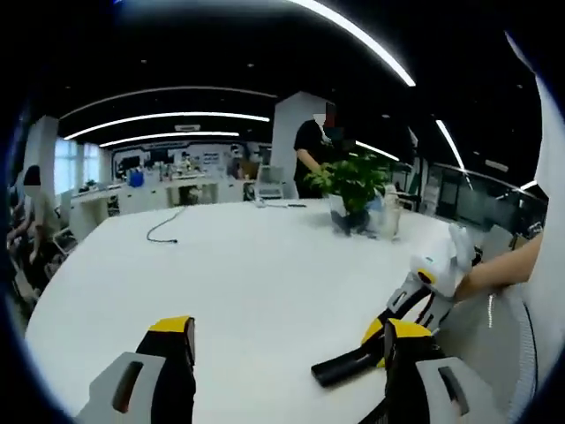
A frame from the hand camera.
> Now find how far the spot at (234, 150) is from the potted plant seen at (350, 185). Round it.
4.4m
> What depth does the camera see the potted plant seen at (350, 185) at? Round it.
0.7m
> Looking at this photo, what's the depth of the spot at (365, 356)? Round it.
0.2m
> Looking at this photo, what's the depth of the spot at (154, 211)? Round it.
0.8m
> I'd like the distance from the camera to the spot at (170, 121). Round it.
3.5m
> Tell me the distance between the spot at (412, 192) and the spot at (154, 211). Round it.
2.1m
